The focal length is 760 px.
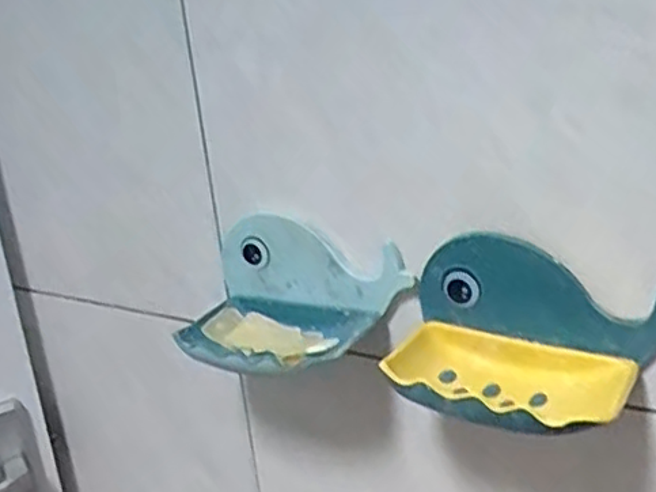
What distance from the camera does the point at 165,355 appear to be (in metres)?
0.710

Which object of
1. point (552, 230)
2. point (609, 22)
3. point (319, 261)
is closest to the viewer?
point (609, 22)

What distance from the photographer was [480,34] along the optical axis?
16.74 inches

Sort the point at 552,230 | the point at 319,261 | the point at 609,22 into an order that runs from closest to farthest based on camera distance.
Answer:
the point at 609,22 → the point at 552,230 → the point at 319,261

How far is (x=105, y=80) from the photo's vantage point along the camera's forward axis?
2.002 feet

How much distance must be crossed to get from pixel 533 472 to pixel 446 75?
0.820 ft

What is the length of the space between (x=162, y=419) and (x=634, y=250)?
51.2 centimetres

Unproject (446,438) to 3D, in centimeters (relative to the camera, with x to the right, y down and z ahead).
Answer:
(7.9, 12.8, 51.0)

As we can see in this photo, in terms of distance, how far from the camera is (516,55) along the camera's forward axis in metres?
0.416

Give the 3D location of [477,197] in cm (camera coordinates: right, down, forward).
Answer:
(8.9, -2.9, 45.8)

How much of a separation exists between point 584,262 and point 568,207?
0.104 feet

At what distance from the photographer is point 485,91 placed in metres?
0.436

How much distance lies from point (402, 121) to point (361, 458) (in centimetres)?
26.0

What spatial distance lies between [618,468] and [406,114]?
0.248 meters

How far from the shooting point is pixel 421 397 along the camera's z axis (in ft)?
1.369

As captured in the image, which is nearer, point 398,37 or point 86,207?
point 398,37

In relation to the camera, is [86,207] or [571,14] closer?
[571,14]

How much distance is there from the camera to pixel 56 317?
0.727m

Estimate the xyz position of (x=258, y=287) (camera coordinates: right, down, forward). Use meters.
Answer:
(-0.052, 0.031, 0.569)

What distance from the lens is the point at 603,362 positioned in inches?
16.78

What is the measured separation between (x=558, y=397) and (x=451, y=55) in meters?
0.202

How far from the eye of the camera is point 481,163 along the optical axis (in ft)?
1.481

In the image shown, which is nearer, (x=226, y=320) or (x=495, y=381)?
(x=495, y=381)
